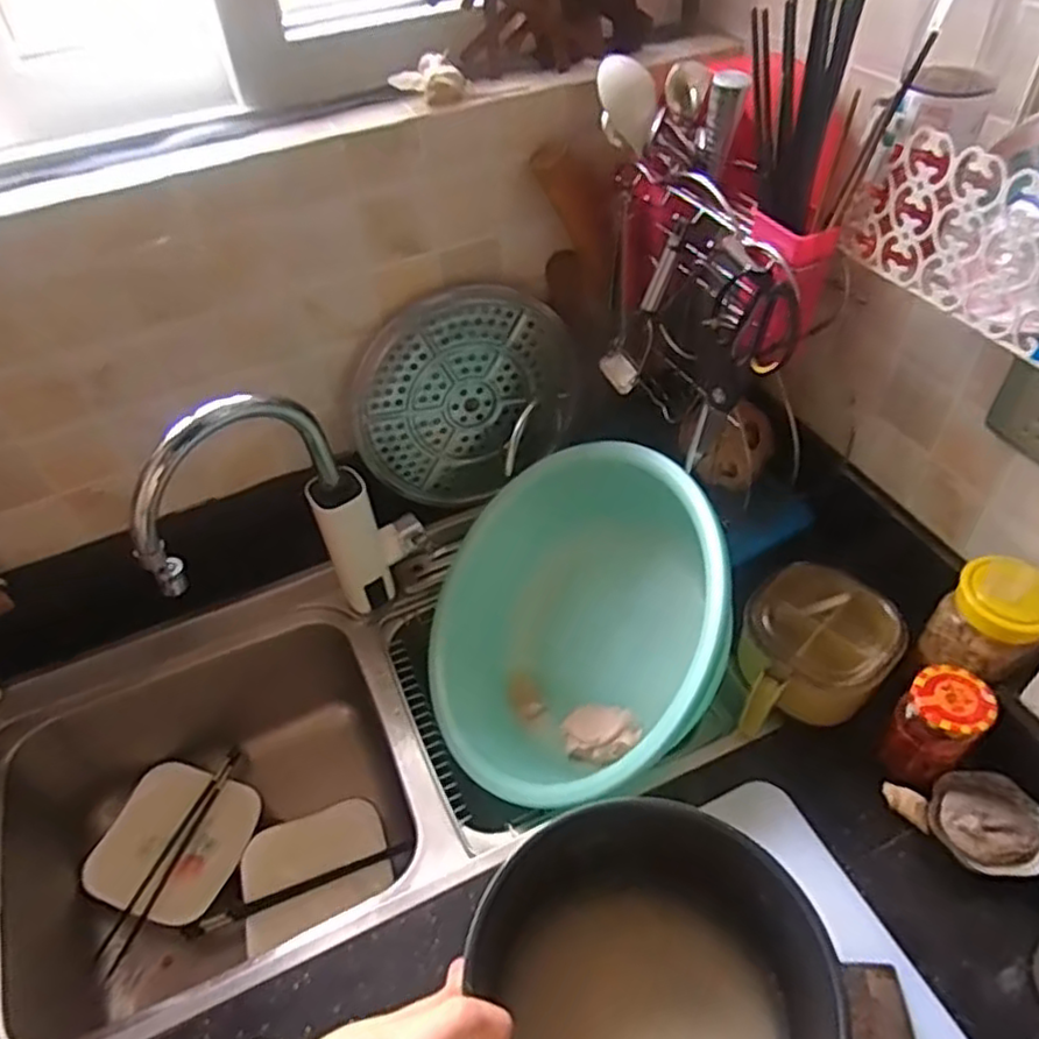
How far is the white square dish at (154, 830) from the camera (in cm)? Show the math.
Edge pixels: (210, 774), (119, 911)
True size ≈ 20.2 cm
Size in pixels = √((210 − 119)² + (911 − 774)²) = 164 px
Focal length ≈ 760 px
Depth = focal length × true size ÷ size in pixels = 760 × 20.2 ÷ 164 = 93.6 cm
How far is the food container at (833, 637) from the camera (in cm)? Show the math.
Edge pixels: (736, 648), (906, 647)
True size ≈ 17.1 cm
Size in pixels = √((906 − 736)² + (648 − 647)²) = 170 px
Depth = focal length × true size ÷ size in pixels = 760 × 17.1 ÷ 170 = 76.4 cm
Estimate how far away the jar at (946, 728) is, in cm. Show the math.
Edge pixels: (973, 673), (896, 784)
True size ≈ 12.0 cm
Size in pixels = √((973 − 896)² + (784 − 673)²) = 135 px
Depth = focal length × true size ÷ size in pixels = 760 × 12.0 ÷ 135 = 67.6 cm
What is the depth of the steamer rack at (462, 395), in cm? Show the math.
Edge pixels: (349, 396), (577, 396)
True size ≈ 27.4 cm
Size in pixels = 577 − 349 = 228 px
Depth = focal length × true size ÷ size in pixels = 760 × 27.4 ÷ 228 = 91.3 cm
